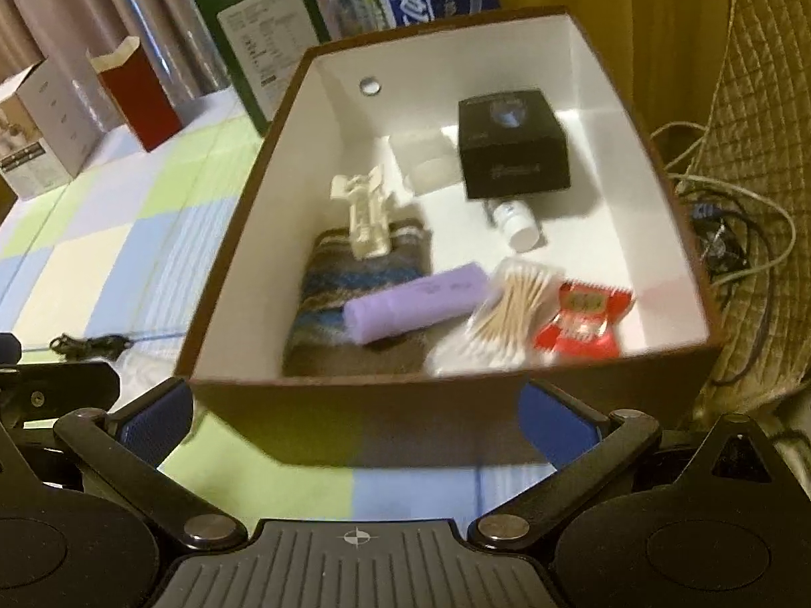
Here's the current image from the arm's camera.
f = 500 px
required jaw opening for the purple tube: 0.031 meters
